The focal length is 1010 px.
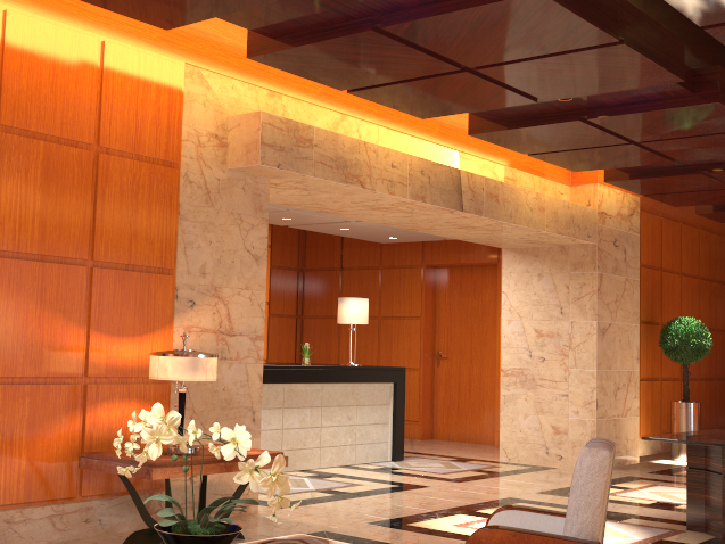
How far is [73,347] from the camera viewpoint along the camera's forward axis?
6.66 metres

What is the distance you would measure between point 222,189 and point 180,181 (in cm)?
46

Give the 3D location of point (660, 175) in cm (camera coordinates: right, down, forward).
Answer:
(316, -103, 1103)

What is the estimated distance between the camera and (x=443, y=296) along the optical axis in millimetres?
15891

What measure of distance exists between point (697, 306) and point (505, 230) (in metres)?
6.13

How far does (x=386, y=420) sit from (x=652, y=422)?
4.53 meters

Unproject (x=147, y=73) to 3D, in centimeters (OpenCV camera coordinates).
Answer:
(-157, -145, 725)

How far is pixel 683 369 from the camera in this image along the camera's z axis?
14.3 meters

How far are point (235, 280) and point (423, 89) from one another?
2.10 metres

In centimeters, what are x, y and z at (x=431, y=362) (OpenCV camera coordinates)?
(107, 140, 1582)

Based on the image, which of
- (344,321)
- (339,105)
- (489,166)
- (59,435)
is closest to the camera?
(59,435)

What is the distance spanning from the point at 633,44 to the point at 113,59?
3497mm

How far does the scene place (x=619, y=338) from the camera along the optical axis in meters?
13.1

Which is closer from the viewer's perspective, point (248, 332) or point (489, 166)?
point (248, 332)

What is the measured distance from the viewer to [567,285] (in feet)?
42.1

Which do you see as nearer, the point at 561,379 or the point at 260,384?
the point at 260,384

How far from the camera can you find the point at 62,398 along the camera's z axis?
6.58m

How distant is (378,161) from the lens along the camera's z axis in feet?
29.5

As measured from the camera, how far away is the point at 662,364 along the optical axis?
15.1 m

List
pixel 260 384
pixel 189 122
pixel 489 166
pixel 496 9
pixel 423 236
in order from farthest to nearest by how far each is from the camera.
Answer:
pixel 423 236 → pixel 489 166 → pixel 260 384 → pixel 189 122 → pixel 496 9

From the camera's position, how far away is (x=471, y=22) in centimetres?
599

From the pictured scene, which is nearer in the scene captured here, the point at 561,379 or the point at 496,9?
the point at 496,9

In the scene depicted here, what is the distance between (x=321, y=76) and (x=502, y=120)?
7.37 ft
